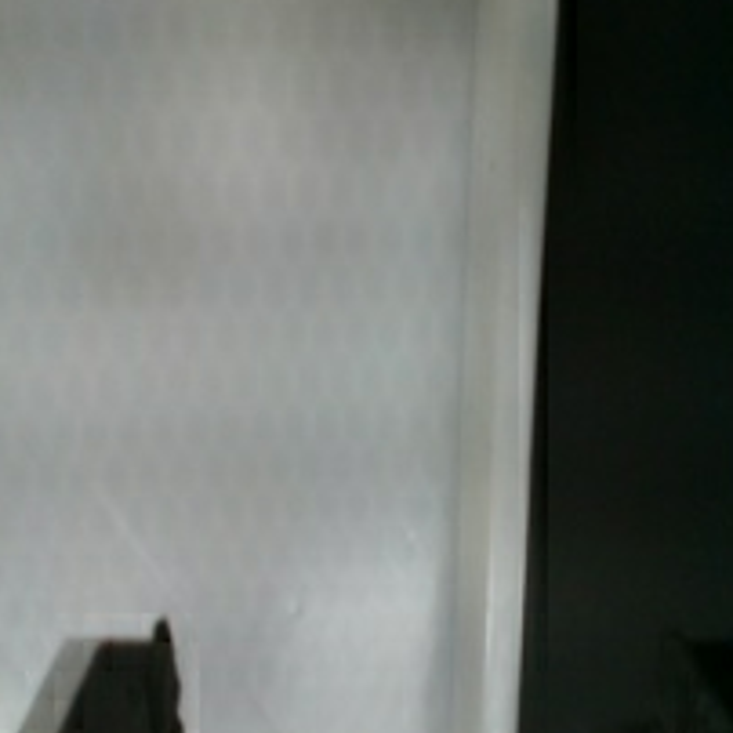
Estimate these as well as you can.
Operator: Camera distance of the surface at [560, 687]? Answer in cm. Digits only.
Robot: 15.1
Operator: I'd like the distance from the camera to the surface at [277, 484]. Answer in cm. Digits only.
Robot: 13.7
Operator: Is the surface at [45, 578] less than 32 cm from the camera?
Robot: Yes
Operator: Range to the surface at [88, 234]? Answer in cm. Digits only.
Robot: 12.3
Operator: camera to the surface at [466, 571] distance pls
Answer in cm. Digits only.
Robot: 14.4
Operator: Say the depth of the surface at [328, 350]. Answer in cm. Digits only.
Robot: 13.2
